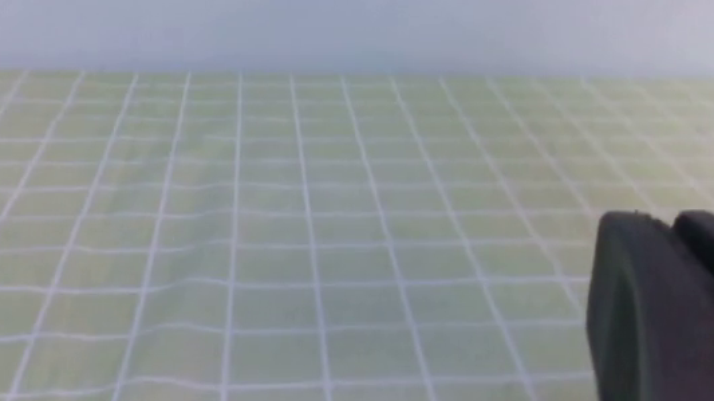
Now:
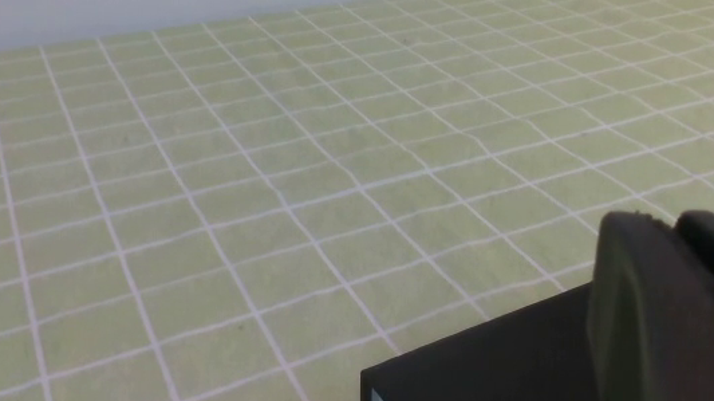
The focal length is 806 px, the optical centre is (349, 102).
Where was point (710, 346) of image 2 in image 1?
on the gripper
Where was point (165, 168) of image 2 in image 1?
[446, 209]
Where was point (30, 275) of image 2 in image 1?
[323, 280]
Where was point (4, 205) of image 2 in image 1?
[304, 212]
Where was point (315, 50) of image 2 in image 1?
[600, 123]
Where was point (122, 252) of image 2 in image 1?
[404, 279]
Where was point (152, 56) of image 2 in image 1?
[438, 101]
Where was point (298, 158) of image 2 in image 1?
[577, 229]
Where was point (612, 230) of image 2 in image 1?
on the gripper
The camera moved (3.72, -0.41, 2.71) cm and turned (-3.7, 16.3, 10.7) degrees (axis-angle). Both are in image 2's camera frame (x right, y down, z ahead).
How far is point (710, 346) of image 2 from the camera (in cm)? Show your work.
In image 1: it moves with the camera, so can't triangulate
Estimated depth ≈ 7.8 cm
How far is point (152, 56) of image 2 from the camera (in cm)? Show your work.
In image 1: (438, 101)
Lens distortion: small
Corrected for the turn = (438, 101) rotated by (3.7, -16.3, -10.7) degrees = (201, 54)
Shift in x = 201 - 152 = 49 px
Pixels from centre = 201 - 349 = -148 px
Depth = (focal length · move right - pixels from centre · move ahead) / shift = (806 · 3.72 - (-148) · 2.71) / 49 = (2998.32 - (-401.08)) / 49 = 3399.4 / 49 = 69.4 cm
